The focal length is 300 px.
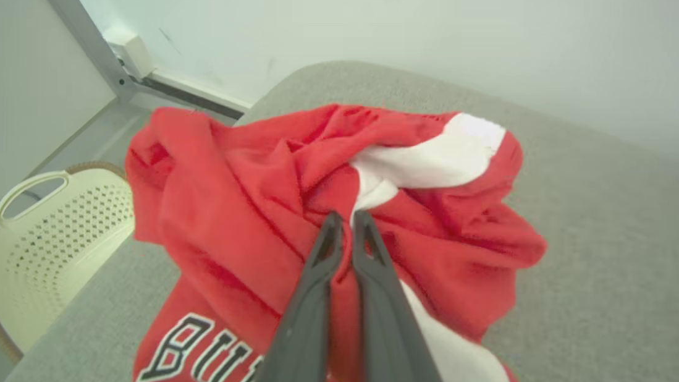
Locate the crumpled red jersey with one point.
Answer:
(244, 225)

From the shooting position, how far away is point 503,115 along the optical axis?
0.275 metres

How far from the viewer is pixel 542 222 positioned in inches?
7.48

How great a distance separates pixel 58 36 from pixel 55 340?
2.108 feet

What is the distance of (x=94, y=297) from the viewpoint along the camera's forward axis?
0.180 meters

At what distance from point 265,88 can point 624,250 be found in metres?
0.565

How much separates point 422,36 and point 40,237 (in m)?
0.698

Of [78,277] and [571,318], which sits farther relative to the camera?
[78,277]

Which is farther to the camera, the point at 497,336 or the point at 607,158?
the point at 607,158

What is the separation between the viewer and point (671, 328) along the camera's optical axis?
0.148 metres

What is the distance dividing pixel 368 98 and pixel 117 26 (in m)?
0.663

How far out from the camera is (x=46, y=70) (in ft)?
1.802

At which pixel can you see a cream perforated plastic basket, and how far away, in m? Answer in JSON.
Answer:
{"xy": [52, 250], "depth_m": 0.520}

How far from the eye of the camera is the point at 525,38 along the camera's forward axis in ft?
1.129

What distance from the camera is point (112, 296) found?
0.580 feet

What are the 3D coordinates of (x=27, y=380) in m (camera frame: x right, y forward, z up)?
(-0.180, 0.154, -0.108)

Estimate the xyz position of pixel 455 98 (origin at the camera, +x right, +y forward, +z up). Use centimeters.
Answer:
(11.2, 29.3, 8.9)

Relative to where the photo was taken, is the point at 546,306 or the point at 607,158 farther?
the point at 607,158

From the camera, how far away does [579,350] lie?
142 mm
